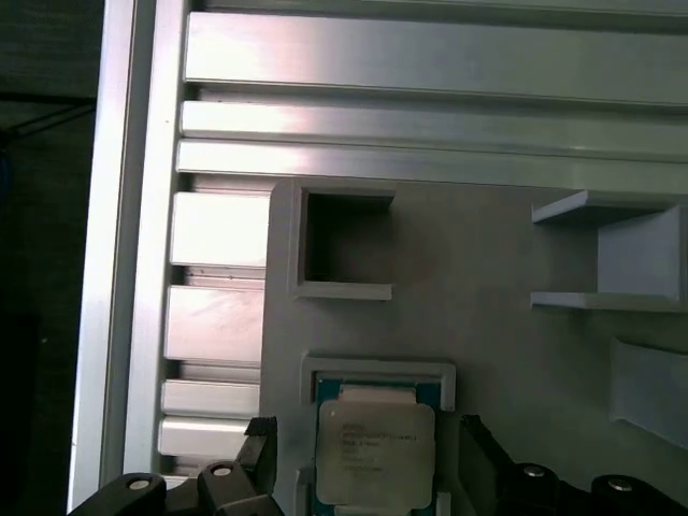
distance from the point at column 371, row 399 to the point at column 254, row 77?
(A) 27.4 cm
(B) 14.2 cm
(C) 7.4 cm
(B) 14.2 cm

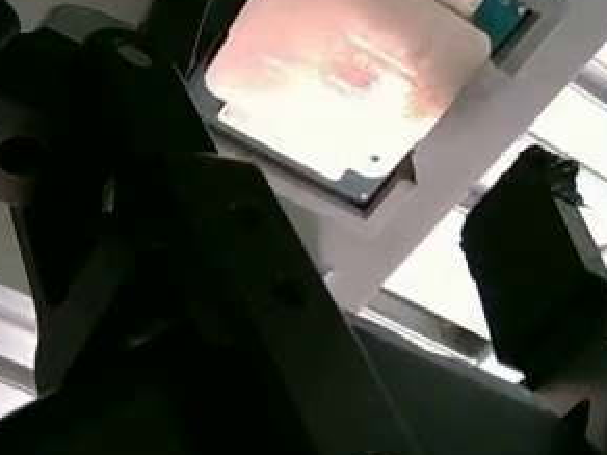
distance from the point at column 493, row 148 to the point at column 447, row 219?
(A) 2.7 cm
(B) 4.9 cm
(A) 2.7 cm

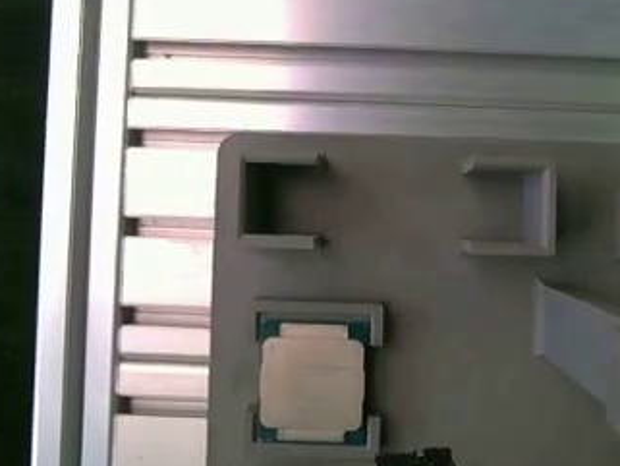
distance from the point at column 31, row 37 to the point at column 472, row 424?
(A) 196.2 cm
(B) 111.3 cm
(B) 111.3 cm

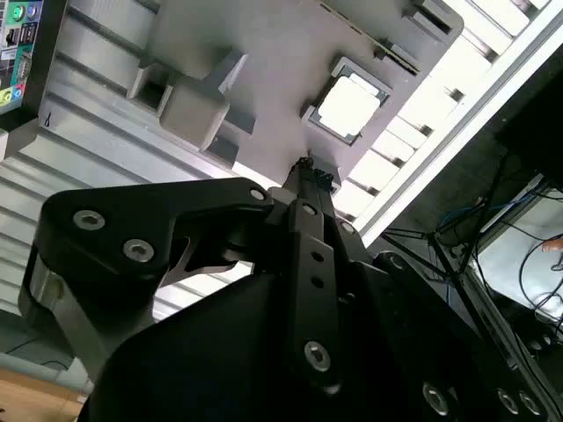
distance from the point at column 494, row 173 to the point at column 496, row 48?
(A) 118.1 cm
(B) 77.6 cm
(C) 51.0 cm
(A) 118.1 cm

